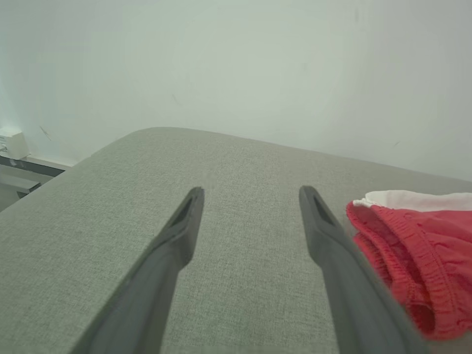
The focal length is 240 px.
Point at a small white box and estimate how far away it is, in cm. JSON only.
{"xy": [10, 142], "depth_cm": 77.4}
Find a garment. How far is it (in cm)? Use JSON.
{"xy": [455, 246], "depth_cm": 18.8}
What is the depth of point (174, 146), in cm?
41.6
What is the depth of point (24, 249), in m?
0.221
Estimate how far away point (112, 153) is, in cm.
38.8
